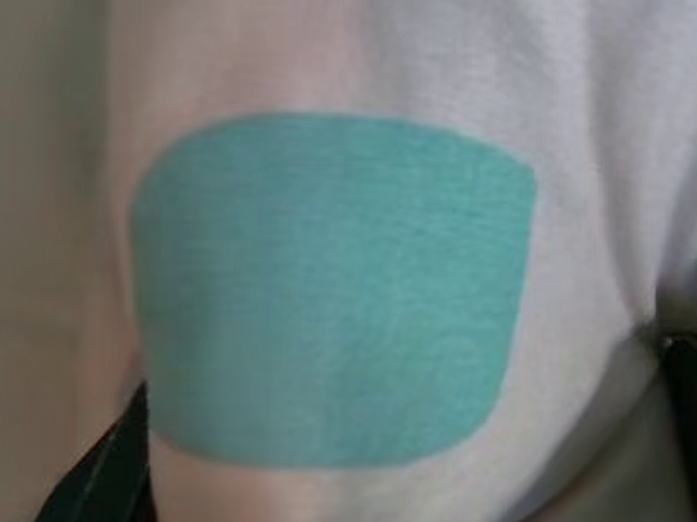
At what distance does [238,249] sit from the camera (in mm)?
59

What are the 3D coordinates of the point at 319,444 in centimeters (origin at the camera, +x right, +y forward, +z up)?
(-0.2, 6.1, -1.6)

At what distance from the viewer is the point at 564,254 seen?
0.07 metres

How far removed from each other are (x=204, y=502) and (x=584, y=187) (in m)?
0.05

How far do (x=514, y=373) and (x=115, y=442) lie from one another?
0.136 feet

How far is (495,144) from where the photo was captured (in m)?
0.06

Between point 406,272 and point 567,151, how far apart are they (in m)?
0.02

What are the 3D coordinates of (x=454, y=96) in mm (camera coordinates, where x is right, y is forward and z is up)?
(9, 61, 14)

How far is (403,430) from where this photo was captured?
0.06m

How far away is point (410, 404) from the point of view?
0.06m

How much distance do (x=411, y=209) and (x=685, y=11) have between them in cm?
3.5

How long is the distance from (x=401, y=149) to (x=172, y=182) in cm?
1.9

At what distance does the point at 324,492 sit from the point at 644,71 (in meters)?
0.05

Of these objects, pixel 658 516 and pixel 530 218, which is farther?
pixel 658 516

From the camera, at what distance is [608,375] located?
0.09 meters

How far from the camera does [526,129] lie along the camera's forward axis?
2.52 inches

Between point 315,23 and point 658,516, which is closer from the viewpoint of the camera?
point 315,23

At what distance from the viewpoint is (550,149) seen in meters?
0.07

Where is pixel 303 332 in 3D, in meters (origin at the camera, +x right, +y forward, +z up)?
(-0.004, 0.059, -0.006)

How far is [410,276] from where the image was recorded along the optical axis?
0.199 ft
